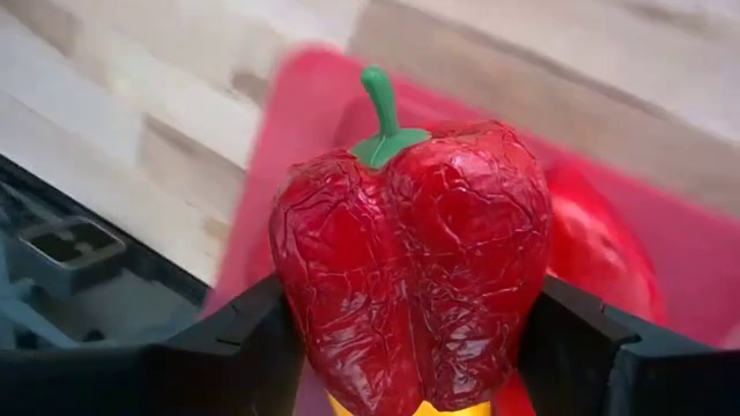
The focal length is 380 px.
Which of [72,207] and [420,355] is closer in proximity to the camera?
[420,355]

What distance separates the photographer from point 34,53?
275mm

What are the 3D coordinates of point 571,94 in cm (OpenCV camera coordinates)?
(9.8, -5.8, 18.7)

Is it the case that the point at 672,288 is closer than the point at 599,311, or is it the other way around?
the point at 599,311

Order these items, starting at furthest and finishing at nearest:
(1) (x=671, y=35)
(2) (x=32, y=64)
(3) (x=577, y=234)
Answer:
(2) (x=32, y=64)
(1) (x=671, y=35)
(3) (x=577, y=234)

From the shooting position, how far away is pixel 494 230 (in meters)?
0.07

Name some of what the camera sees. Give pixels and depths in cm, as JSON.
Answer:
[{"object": "red pepper", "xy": [411, 266], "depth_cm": 7.6}, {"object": "pink basket", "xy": [648, 232], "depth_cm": 18.9}]

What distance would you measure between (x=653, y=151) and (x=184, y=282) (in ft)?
1.01

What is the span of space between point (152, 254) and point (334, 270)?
0.861ft

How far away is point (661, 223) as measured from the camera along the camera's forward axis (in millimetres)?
187

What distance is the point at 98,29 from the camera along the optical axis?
254mm

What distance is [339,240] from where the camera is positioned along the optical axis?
74 mm

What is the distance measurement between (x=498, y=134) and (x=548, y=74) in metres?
0.14

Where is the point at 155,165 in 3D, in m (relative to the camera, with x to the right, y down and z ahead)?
(-0.157, -0.031, 0.265)

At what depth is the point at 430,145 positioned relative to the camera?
74 millimetres

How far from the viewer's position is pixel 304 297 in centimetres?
7.7

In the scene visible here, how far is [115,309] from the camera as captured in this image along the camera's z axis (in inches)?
11.49

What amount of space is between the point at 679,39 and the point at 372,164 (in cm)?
18.1
